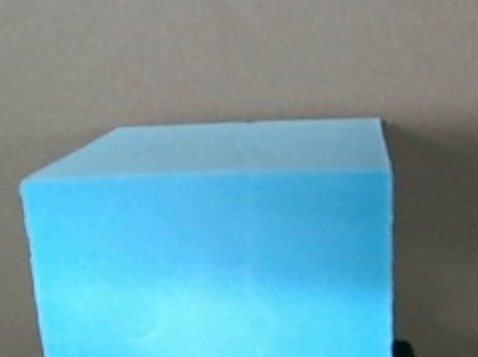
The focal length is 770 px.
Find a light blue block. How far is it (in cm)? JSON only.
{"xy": [213, 258], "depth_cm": 12.4}
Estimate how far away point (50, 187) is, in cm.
12.3
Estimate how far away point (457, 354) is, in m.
0.183
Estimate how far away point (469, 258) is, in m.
0.180
